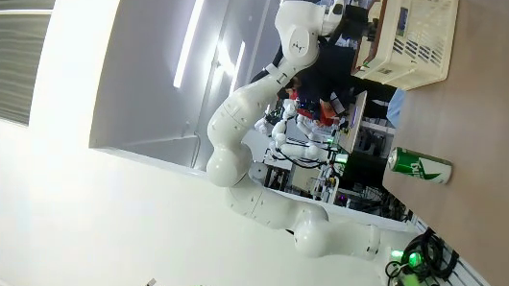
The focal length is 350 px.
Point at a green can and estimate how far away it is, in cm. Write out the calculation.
Pixel: (419, 166)
Opposite edges: (416, 177), (423, 153)
Span in the image = √((423 − 416)² + (177 − 153)²) = 25 px
Actual span ≈ 5.1 cm
Distance from the camera = focal length × actual span / span in the image = 350 × 5.1 / 25 = 71.4 cm
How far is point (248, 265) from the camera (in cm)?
193.3
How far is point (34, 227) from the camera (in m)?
2.302
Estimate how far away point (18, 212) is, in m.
2.347
